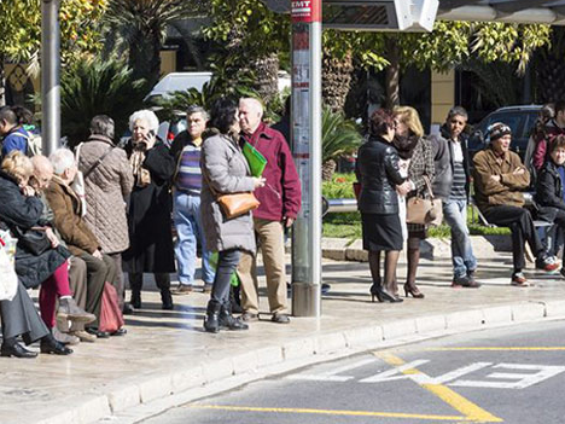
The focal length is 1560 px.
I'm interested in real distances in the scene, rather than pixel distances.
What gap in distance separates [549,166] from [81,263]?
5.82 metres

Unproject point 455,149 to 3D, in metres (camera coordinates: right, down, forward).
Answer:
(1.65, -0.60, 14.95)

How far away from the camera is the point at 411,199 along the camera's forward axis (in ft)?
45.9

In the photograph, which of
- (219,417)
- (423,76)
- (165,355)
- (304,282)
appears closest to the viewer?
(219,417)

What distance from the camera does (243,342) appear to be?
11.3m

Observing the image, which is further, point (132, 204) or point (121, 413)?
point (132, 204)

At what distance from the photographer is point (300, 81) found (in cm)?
1248

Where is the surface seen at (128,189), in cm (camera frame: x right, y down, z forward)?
(-120, -18, 1219)

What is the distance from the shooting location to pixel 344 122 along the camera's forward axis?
21275mm

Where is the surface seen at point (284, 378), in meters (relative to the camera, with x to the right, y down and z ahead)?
(0.01, 1.11, 10.38)

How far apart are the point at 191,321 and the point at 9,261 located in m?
2.69

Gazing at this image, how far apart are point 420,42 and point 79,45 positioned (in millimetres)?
5397

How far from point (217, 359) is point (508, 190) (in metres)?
5.46

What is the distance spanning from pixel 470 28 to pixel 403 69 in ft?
18.2

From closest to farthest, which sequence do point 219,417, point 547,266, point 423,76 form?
1. point 219,417
2. point 547,266
3. point 423,76

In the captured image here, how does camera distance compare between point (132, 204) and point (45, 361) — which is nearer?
point (45, 361)

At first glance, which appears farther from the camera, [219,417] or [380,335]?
[380,335]

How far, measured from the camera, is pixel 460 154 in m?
15.0

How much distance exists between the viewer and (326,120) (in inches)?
811

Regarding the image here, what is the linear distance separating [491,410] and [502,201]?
6.23 metres

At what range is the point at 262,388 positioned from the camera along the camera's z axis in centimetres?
1000

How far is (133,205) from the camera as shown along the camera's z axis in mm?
12936

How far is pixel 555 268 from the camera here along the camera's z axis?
15.7 metres
